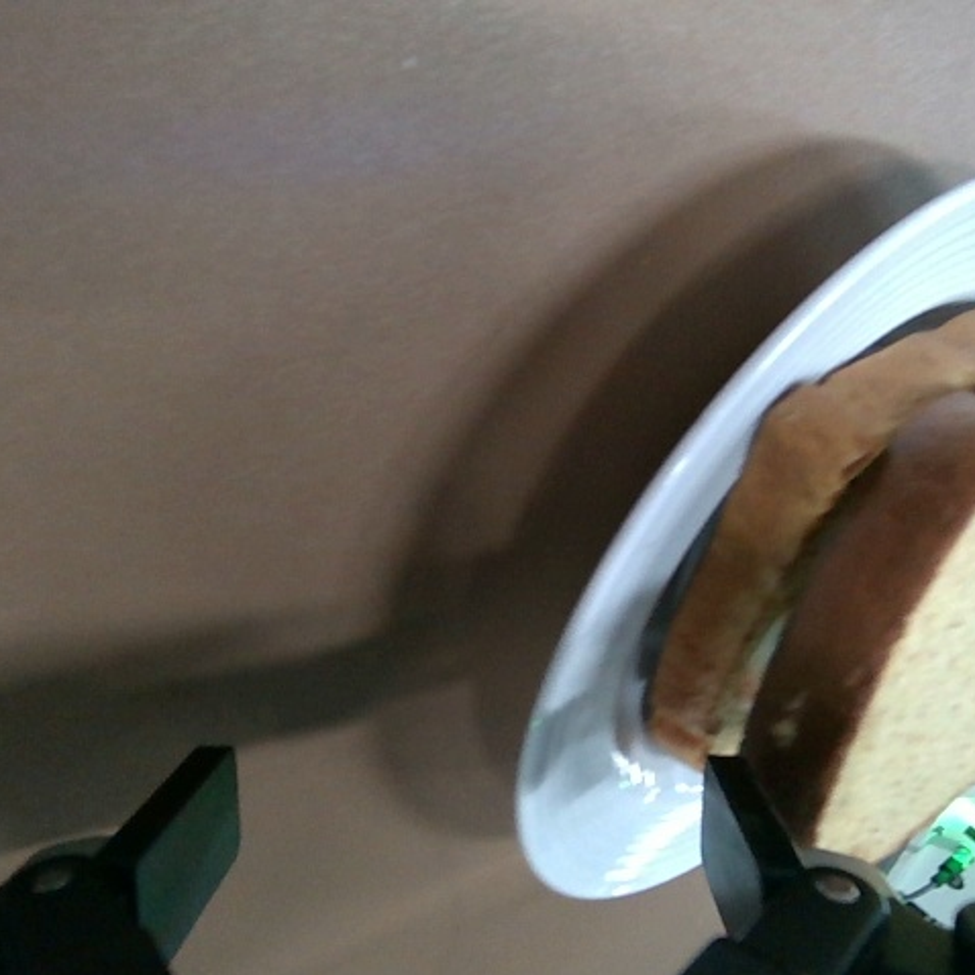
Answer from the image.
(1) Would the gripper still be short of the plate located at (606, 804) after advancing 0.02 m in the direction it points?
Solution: yes
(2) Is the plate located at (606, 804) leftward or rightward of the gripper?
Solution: right
